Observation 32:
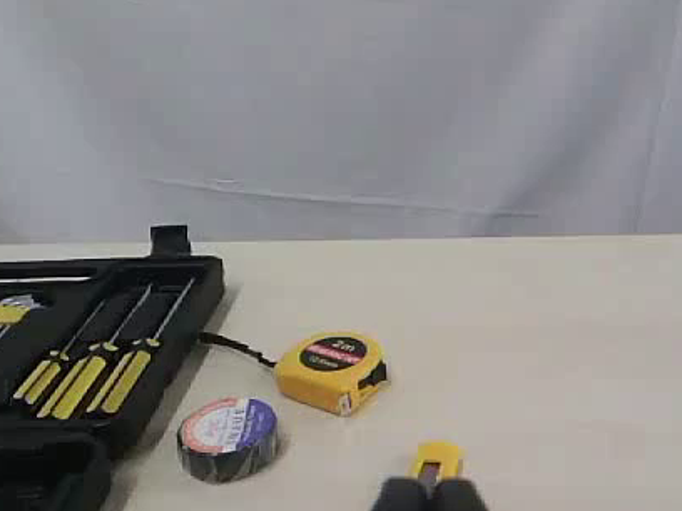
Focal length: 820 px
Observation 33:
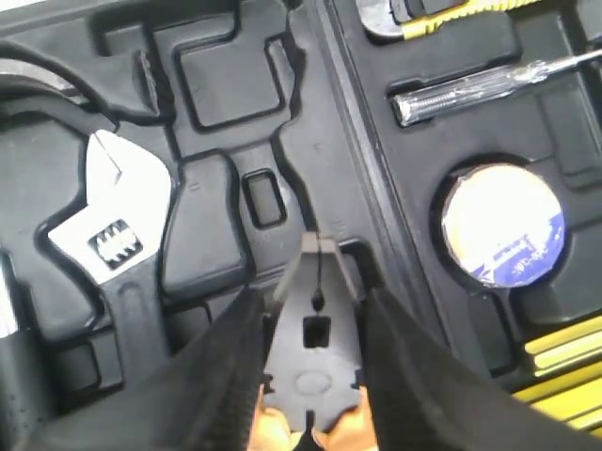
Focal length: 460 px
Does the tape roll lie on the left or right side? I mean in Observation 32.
left
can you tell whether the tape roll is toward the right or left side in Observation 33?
right
